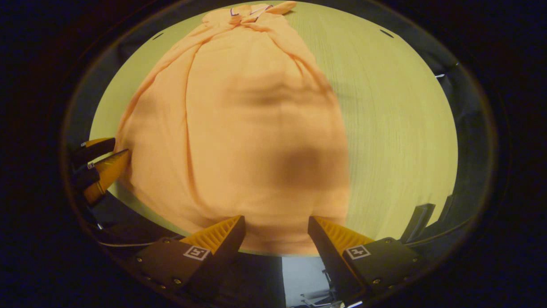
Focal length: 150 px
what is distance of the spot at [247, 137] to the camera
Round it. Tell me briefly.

Somewhere near 5 in.

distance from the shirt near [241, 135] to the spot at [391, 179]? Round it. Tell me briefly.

Looks like 7 in.

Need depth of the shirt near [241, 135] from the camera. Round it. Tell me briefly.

5 in.

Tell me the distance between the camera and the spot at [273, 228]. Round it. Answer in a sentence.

I'd estimate 5 in.

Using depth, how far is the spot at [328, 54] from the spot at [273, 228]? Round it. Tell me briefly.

Looks like 10 in.

